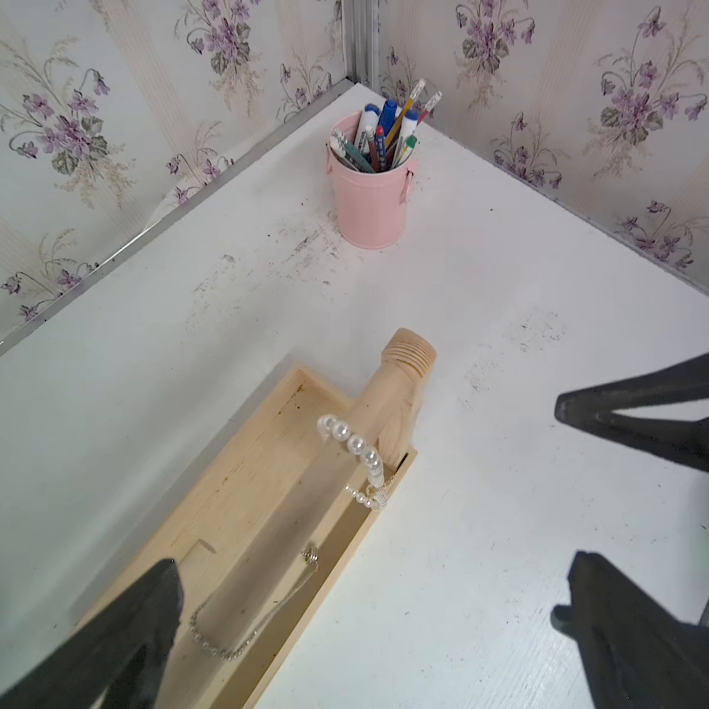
[request] What is the lateral distance, with direction, from the gripper tips to the jewelry display stand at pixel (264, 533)? Roughly is fine.
[reply] left 46 mm
[request] How much further along its pointing direction must the tool tip go to reach the level of the jewelry display stand? Roughly is fine.
[reply] approximately 47 mm
